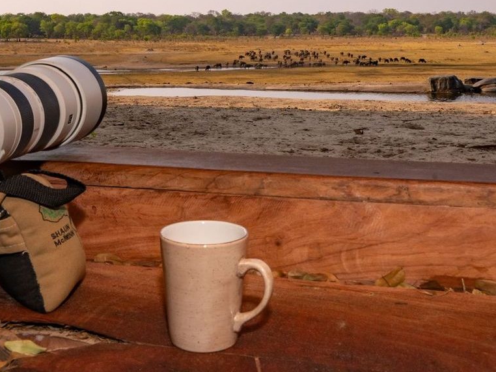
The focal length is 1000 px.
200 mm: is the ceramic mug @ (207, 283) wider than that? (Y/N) N
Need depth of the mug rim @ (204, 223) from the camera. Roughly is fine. 960 mm
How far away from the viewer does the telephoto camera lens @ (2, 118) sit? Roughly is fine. 986 mm
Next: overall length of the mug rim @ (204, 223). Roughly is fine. 82 mm
